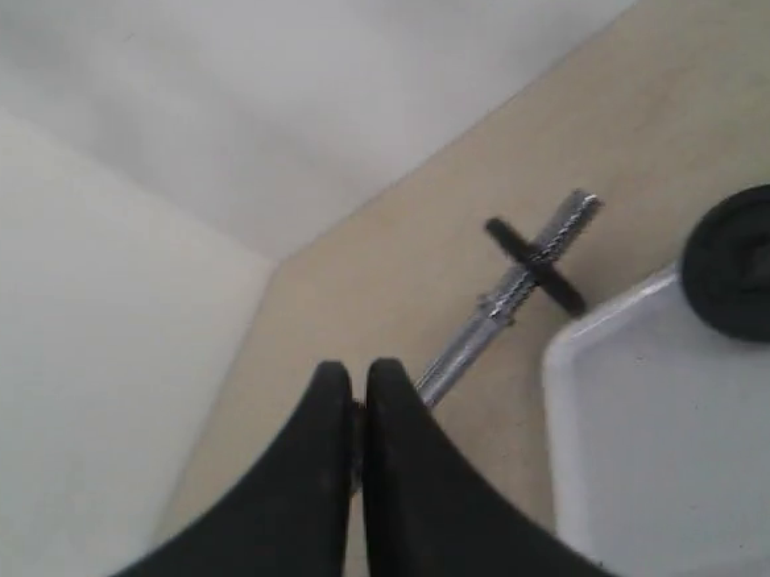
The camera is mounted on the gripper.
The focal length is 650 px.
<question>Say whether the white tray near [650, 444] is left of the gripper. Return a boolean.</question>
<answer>False</answer>
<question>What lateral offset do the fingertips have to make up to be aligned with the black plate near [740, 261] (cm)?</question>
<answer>21.8 cm to the right.</answer>
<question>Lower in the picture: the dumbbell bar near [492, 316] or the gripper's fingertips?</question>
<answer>The gripper's fingertips.</answer>
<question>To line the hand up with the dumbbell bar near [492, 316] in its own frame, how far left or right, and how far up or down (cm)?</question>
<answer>10.3 cm to the right, 15.1 cm down.</answer>
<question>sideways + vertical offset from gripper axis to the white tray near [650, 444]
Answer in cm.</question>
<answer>16.9 cm to the right, 17.1 cm down.</answer>
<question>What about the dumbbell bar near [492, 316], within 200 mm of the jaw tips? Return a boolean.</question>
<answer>False</answer>
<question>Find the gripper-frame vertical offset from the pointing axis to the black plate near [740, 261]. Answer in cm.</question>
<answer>7.2 cm down.</answer>
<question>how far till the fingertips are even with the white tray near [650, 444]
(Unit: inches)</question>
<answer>8.0 in.</answer>
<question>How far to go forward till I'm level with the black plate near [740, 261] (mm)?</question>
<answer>236 mm.</answer>
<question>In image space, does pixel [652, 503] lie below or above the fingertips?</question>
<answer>Below.</answer>
